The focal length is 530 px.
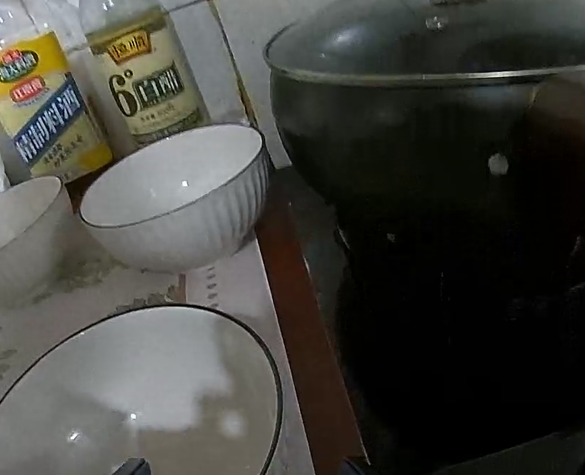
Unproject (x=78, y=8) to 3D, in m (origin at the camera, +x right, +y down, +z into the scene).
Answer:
(-0.179, -0.214, 0.414)

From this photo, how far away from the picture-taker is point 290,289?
28.5 cm

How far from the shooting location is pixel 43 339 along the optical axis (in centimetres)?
30.6

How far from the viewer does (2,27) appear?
363 mm

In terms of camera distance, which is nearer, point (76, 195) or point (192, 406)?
point (192, 406)

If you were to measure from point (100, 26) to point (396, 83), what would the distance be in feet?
0.889

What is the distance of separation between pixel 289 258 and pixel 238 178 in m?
0.058

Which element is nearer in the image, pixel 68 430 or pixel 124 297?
pixel 68 430

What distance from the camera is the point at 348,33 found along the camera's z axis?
28.5cm

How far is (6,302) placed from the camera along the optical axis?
33.5 cm

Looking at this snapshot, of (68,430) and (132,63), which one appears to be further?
(132,63)

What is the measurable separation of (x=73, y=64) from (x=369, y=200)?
0.970 ft

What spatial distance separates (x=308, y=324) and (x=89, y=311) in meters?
0.150

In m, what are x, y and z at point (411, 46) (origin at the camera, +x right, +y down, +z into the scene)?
(0.057, -0.093, 0.238)

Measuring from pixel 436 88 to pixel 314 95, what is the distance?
0.067 m

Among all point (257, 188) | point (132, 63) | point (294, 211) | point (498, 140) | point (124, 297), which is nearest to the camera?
point (498, 140)

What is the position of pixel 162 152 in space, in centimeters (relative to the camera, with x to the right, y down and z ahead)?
(-8.8, -6.1, 35.8)

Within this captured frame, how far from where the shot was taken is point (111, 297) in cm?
32.5

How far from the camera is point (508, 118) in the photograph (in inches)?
8.11

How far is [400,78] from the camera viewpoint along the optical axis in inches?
8.67

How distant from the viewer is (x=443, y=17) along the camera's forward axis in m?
0.248

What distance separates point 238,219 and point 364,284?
0.086 metres

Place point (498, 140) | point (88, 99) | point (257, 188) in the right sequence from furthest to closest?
point (88, 99) → point (257, 188) → point (498, 140)
